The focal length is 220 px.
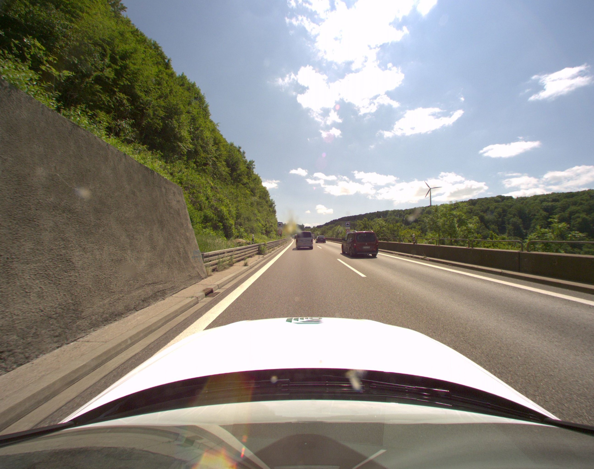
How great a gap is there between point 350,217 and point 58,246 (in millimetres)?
37577

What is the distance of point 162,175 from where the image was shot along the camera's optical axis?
255 inches

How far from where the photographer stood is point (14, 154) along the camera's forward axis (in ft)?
9.67

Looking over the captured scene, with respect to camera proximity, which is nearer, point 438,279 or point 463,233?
point 438,279

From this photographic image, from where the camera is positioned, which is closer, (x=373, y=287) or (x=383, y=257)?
(x=373, y=287)

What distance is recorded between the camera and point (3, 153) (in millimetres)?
2837

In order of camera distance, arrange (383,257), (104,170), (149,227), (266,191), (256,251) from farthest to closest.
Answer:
(266,191) > (256,251) > (383,257) > (149,227) > (104,170)

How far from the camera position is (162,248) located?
5536 mm

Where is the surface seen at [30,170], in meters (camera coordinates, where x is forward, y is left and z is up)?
(3.07, 3.74, 0.85)

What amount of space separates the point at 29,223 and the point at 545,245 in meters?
23.4

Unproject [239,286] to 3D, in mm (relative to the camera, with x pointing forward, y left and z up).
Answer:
(6664, 1836, -1581)

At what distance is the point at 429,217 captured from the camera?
83.1 ft

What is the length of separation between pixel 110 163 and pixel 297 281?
5.49 meters

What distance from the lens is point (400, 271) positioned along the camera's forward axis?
9163mm

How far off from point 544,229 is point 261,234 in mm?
30778

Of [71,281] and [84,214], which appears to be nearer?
[71,281]

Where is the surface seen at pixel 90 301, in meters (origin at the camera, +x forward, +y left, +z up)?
(3.41, 3.23, -1.03)

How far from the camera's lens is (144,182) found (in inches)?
216

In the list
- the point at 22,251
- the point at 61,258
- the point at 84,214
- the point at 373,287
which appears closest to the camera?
the point at 22,251

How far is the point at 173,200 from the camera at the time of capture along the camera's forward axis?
6584 mm

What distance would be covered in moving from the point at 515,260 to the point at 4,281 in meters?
12.5

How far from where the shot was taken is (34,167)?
3.12m

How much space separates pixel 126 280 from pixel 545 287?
33.5 ft
